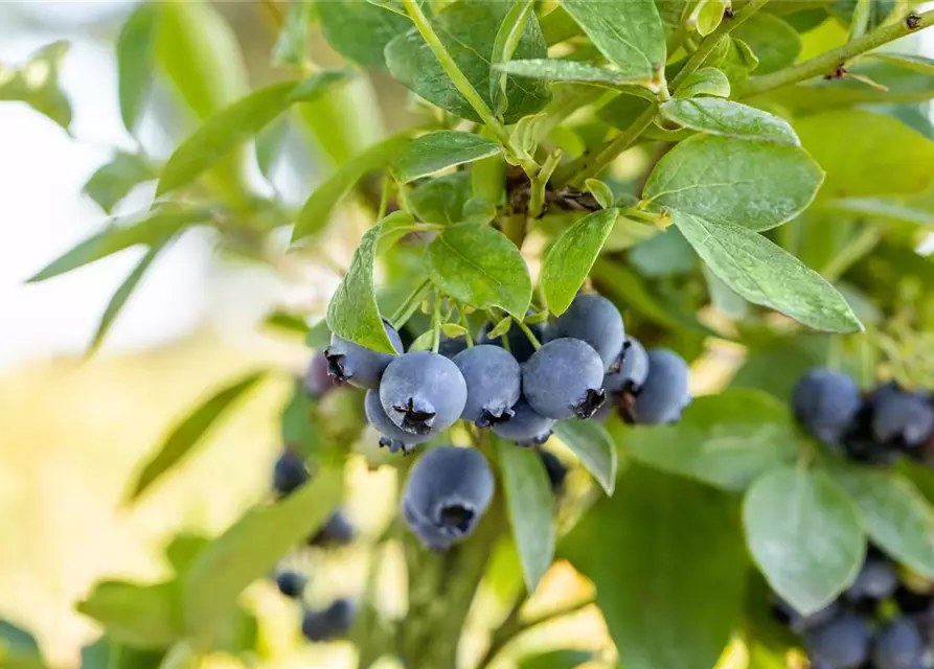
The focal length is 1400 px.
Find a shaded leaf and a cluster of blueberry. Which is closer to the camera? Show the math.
Shaded leaf: pixel (803, 536), depth ≈ 28.0 cm
Cluster of blueberry: pixel (323, 537), depth ≈ 36.3 cm
Compare the depths: 28.0 < 36.3
Closer to the camera: shaded leaf
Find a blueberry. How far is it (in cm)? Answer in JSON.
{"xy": [447, 494], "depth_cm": 23.9}
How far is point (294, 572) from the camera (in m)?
0.367
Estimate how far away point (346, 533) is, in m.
0.366
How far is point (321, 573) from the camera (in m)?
0.375
